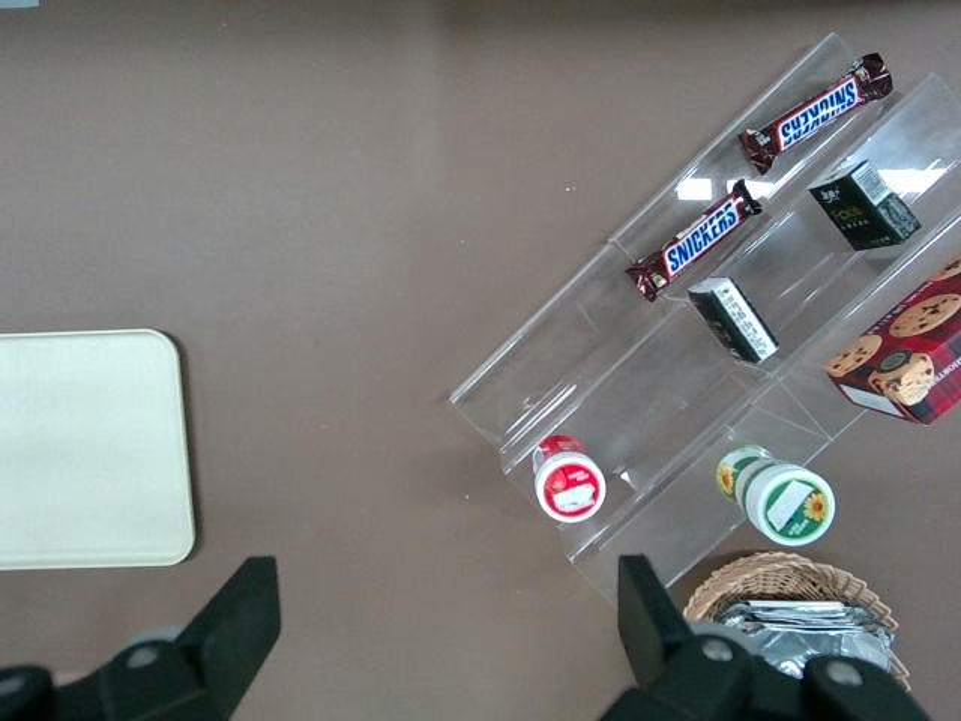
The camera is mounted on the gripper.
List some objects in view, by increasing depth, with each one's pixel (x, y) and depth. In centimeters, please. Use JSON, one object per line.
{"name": "white jar with green label", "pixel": [792, 505], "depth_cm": 37.8}
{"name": "white jar with red label", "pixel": [571, 487], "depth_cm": 42.5}
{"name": "black small box", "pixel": [727, 311], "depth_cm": 45.1}
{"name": "Snickers chocolate bar", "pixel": [656, 271], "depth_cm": 52.7}
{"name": "clear plastic organizer", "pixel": [647, 391], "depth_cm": 61.7}
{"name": "wicker basket", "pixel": [760, 576], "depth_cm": 62.8}

